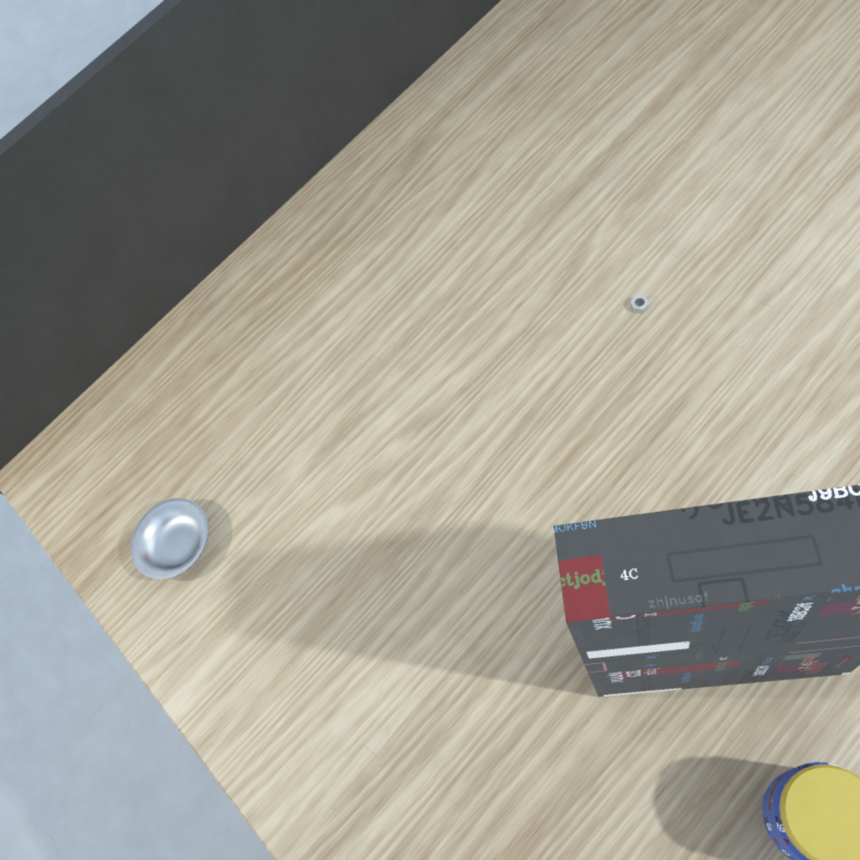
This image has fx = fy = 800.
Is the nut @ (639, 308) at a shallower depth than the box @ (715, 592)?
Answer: nope
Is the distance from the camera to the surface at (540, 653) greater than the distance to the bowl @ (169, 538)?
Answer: nope
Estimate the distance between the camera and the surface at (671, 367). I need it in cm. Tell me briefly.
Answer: The depth of the surface at (671, 367) is 78.1 centimetres.
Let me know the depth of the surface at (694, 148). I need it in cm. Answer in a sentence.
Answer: The z-distance from the camera to the surface at (694, 148) is 89.1 centimetres.
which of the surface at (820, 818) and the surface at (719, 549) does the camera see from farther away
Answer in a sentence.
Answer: Between the surface at (820, 818) and the surface at (719, 549), the more distant from the lens is the surface at (820, 818).
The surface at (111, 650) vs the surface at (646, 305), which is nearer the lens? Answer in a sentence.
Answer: Of the surface at (111, 650) and the surface at (646, 305), the camera is closer to the surface at (646, 305).
